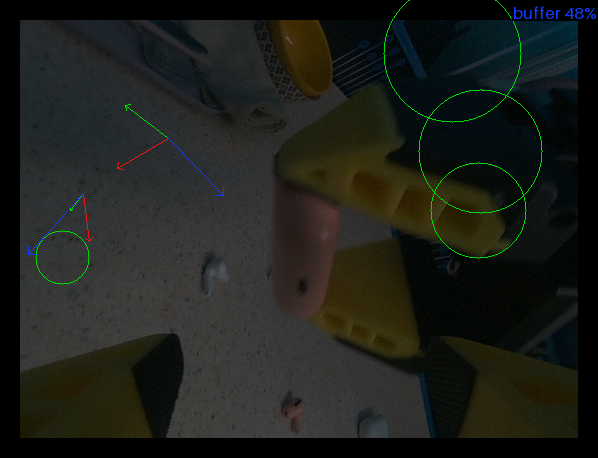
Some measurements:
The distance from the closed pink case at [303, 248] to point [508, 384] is 6.0 centimeters.
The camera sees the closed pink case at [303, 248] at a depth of 10.4 centimeters.
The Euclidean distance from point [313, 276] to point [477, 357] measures 5.2 centimeters.
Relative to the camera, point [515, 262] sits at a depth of 11.2 centimeters.
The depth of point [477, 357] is 7.3 centimeters.
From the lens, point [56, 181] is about 20.4 centimeters away.
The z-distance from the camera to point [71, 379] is 6.8 centimeters.
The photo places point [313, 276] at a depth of 11.0 centimeters.
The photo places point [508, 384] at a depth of 6.4 centimeters.
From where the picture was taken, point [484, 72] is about 71.5 centimeters away.
